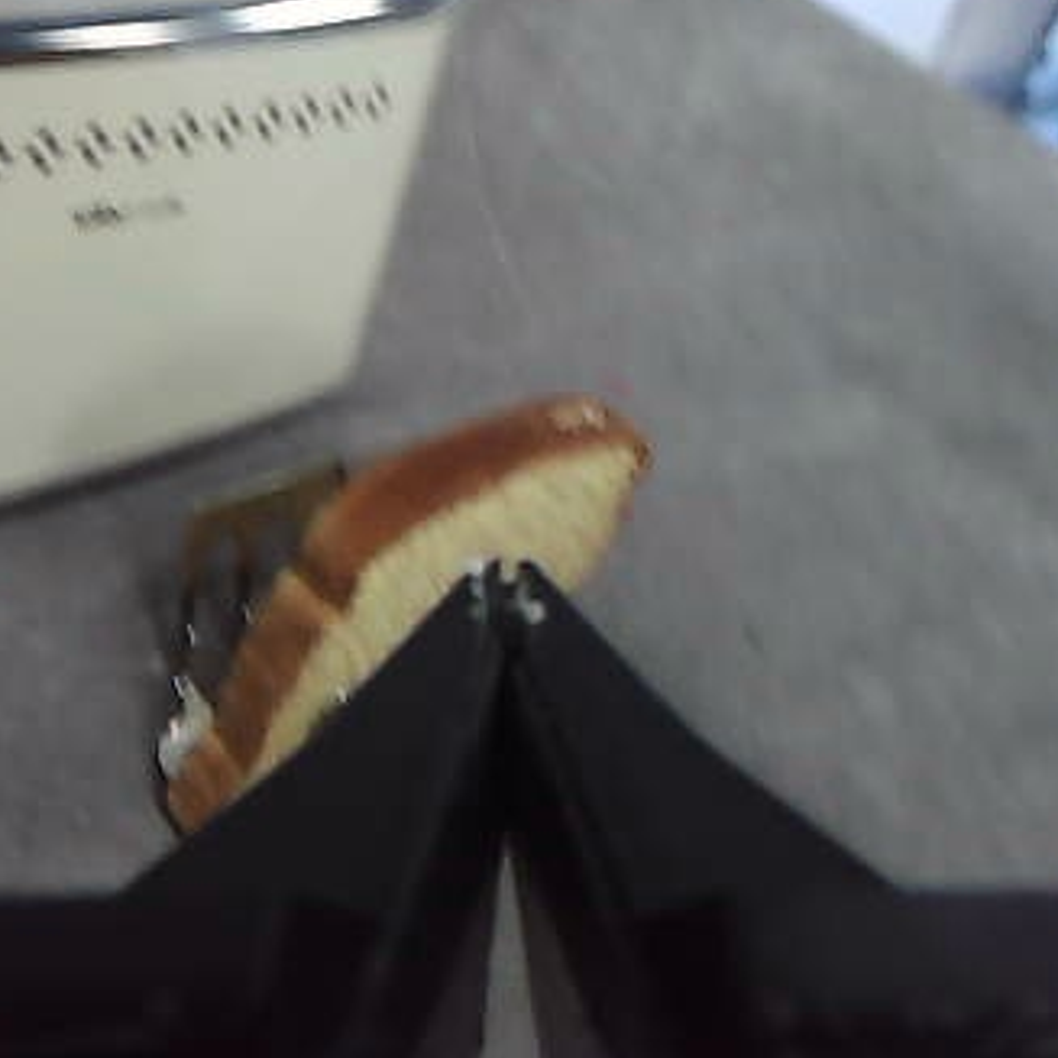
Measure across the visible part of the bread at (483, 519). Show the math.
True size ~ 12.1 cm
Edges: (220, 686), (630, 426)
Size in pixels = sqrt((630 - 220)**2 + (686 - 426)**2) = 485 px
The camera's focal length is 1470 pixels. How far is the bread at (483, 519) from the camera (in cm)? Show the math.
Depth = focal length * true size / size in pixels = 1470 * 12.1 / 485 = 36.7 cm
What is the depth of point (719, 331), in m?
0.673
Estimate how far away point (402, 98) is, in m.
0.459
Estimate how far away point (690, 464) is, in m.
0.588
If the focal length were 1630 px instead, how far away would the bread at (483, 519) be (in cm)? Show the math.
Depth = focal length * true size / size in pixels = 1630 * 12.1 / 485 = 40.7 cm
